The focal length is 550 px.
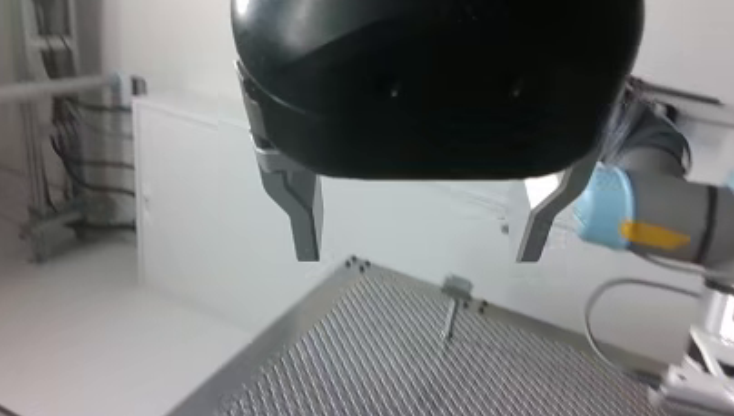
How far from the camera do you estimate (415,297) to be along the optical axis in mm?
1007

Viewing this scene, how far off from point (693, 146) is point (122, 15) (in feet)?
6.359

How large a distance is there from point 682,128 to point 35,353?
1.991 meters

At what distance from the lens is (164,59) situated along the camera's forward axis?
80.59 inches

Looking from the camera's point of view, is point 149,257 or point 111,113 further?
point 111,113

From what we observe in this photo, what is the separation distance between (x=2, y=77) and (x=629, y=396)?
245.3 cm

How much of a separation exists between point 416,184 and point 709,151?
77.6 cm

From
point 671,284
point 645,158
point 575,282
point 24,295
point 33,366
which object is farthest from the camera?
point 24,295

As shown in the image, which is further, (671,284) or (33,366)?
(33,366)

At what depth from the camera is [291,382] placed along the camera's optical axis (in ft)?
2.448

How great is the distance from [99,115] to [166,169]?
62.3cm

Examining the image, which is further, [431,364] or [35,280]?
[35,280]

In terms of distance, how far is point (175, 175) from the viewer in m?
1.836

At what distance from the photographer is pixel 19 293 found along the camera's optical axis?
1.985 m

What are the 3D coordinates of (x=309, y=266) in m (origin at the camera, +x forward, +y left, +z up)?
(1.735, 0.180, -0.183)

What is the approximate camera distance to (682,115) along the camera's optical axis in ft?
4.790

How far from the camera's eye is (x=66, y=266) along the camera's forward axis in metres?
2.187

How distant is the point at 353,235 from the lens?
5.363ft

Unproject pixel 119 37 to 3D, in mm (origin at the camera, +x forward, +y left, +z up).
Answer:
(2104, 925, 637)

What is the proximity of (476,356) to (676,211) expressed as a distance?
45.6cm

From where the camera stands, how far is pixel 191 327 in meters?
1.932

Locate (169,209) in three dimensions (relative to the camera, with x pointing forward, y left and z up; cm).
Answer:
(189.4, 67.0, -0.7)

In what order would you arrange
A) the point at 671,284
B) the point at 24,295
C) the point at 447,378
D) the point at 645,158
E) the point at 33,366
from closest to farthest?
1. the point at 645,158
2. the point at 447,378
3. the point at 671,284
4. the point at 33,366
5. the point at 24,295
